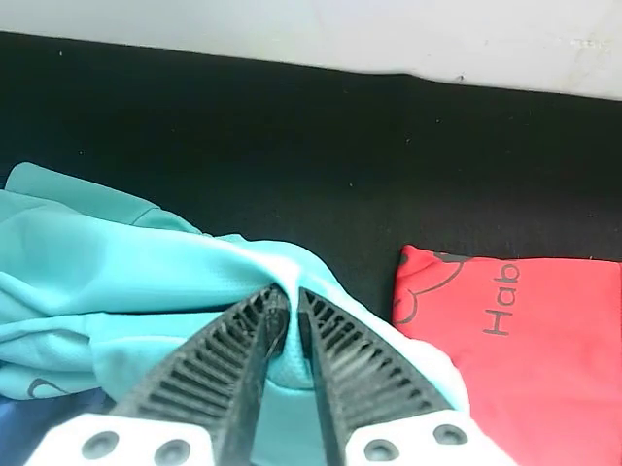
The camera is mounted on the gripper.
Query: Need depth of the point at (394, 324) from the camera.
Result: ~28.6 cm
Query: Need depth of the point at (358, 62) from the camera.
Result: ~36.4 cm
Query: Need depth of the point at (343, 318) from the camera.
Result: ~11.8 cm
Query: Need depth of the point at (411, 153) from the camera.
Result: ~34.5 cm
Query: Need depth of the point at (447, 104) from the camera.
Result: ~36.1 cm
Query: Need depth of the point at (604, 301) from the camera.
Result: ~27.6 cm
